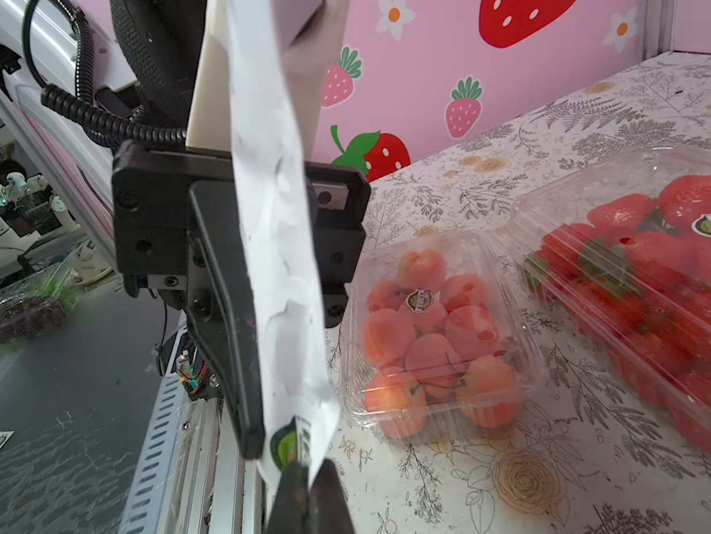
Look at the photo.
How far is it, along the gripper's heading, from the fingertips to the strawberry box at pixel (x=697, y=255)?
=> 15.8 cm
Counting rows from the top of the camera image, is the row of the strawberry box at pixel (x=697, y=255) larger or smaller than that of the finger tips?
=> Smaller
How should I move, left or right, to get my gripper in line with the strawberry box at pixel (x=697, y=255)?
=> Right
